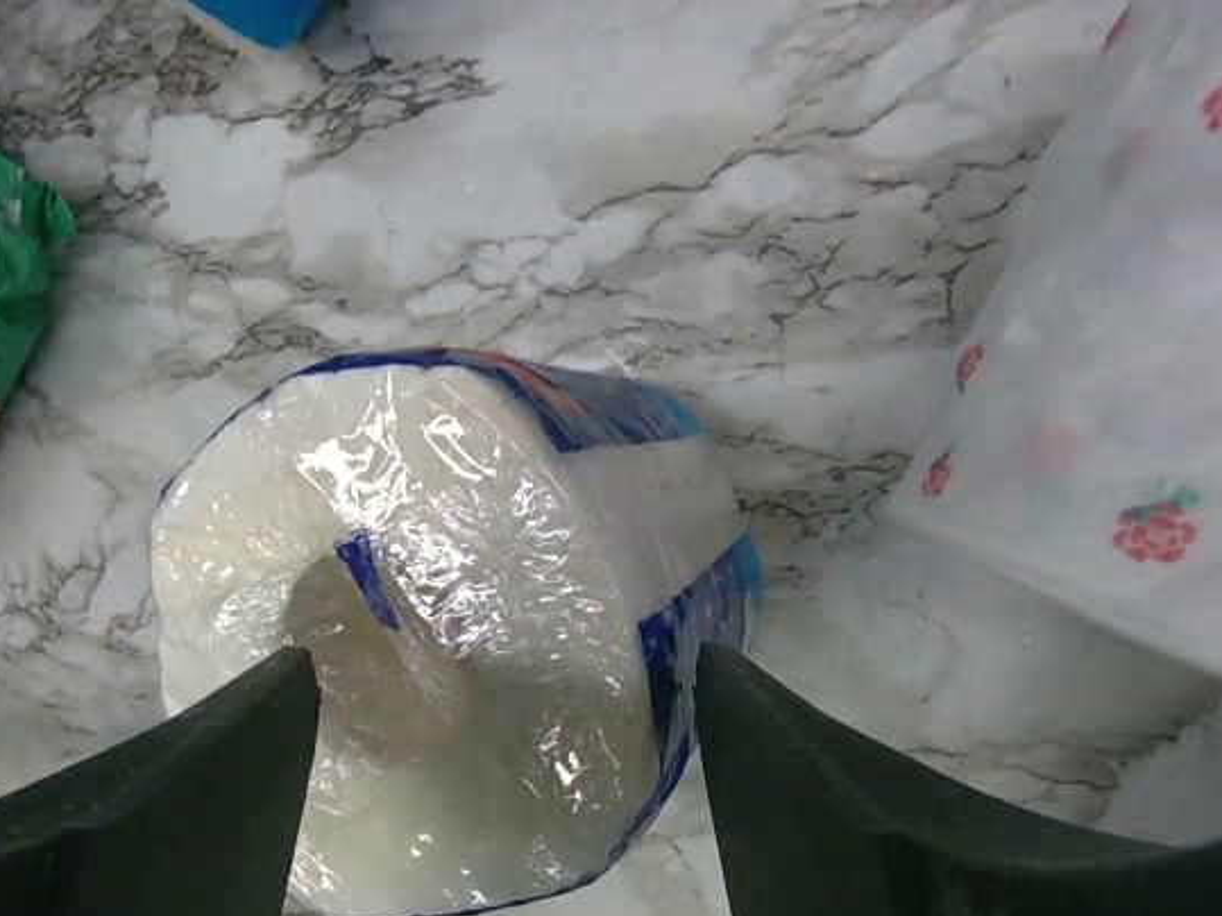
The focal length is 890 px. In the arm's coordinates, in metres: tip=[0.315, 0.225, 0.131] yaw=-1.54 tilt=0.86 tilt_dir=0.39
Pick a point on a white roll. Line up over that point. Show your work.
White roll: at (499, 545)
Going straight down, the gripper lands at: (502, 666)
Offset right in the image: about 0.001 m
Offset up in the image: about 0.021 m
Image right, in the arm's axes = (cos(yaw), sin(yaw)) = (cos(-1.54), sin(-1.54)) = (0.031, -1.000)
Image up, in the arm's axes = (-sin(yaw), cos(yaw)) = (1.000, 0.031)
Move = offset right * image right + offset up * image up = 0.001 * (0.031, -1.000) + 0.021 * (1.000, 0.031) = (0.021, 0.000) m
Goal = tip + move = (0.315, 0.225) + (0.021, 0.000) = (0.336, 0.225) m
Distance to move = sqrt(0.021^2 + 0.000^2) = 0.021 m
Lined up before moving (within 0.02 m)? 0.021 >= 0.02, so no
